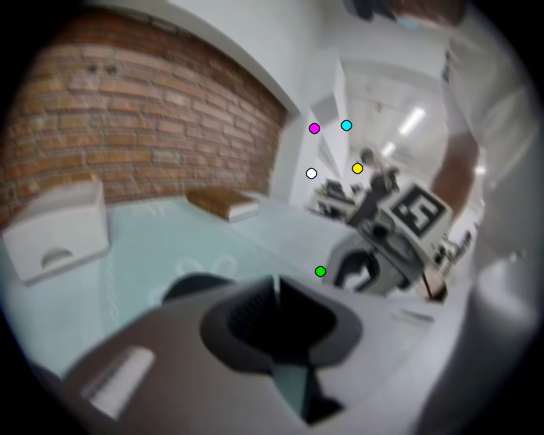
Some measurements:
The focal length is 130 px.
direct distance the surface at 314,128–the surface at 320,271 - 45.9in.
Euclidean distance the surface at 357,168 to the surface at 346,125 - 87.2in.
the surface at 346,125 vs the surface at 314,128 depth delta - 62.6in.
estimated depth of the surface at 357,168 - 166.9in.
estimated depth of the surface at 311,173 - 46.8in.
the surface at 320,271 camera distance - 9.1in.
